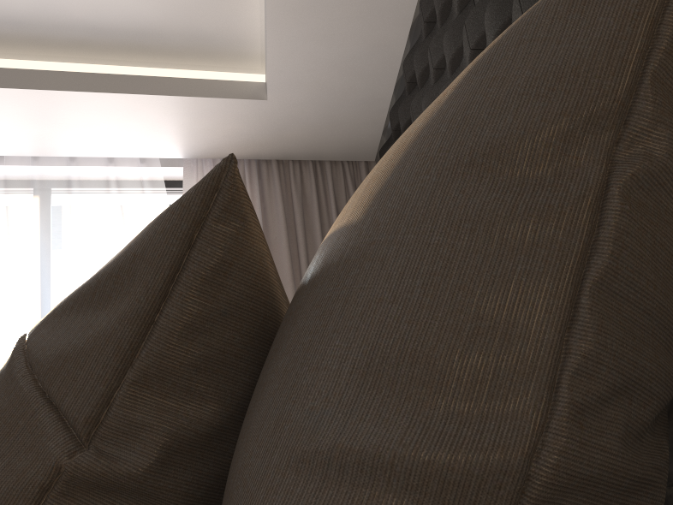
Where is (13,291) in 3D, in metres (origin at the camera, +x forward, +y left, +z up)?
(3.36, 1.31, -0.16)

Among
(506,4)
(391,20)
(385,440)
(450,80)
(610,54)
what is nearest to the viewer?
(385,440)

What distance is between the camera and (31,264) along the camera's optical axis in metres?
3.41

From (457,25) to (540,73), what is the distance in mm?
2003

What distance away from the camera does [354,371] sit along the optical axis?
45 cm

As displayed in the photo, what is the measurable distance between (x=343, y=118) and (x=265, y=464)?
3156mm

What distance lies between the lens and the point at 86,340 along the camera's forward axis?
2.03 feet

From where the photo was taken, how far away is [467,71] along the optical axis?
0.52 m

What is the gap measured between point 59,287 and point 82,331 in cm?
294

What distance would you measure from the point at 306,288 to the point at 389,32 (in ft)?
8.39

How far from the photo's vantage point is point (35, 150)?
3515 mm

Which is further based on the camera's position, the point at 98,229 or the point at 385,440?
the point at 98,229

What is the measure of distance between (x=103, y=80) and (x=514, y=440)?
10.0 ft

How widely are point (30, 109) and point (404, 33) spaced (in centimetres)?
152

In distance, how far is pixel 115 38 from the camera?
3.12 meters

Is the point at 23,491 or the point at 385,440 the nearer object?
the point at 385,440

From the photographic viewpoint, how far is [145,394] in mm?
604

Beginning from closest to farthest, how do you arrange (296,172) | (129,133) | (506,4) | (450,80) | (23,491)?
(23,491) < (506,4) < (450,80) < (129,133) < (296,172)

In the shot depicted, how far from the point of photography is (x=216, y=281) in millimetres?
607

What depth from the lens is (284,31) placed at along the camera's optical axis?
113 inches

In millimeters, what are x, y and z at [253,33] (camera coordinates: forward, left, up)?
(3163, 332, 898)

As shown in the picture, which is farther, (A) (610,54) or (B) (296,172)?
(B) (296,172)

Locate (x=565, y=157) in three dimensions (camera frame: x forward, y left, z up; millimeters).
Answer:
(454, -142, 59)
